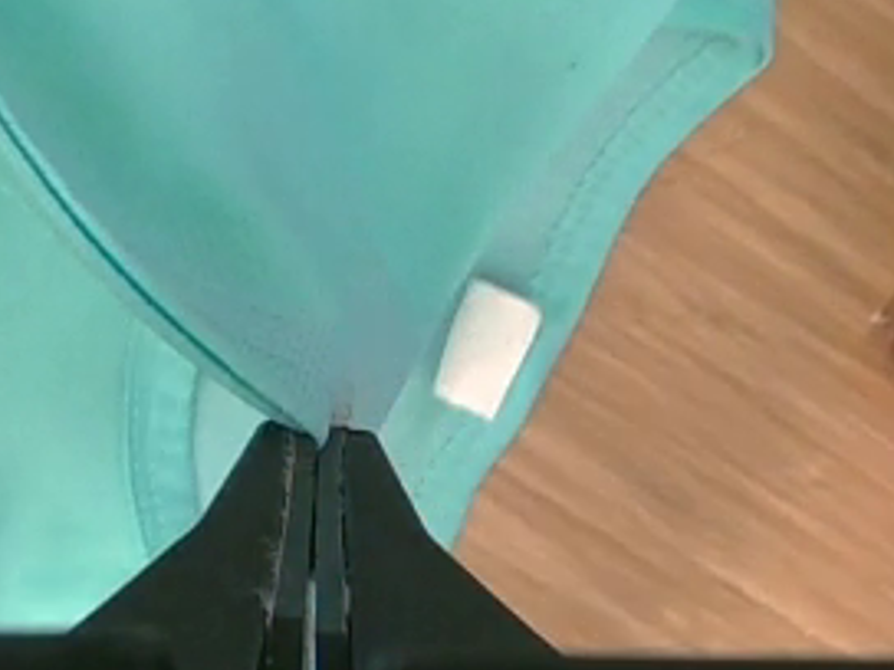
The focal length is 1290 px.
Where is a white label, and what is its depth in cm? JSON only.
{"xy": [488, 343], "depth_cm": 26.0}
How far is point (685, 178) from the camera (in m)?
0.281
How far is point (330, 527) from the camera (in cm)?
11.1
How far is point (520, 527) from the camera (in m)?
0.280
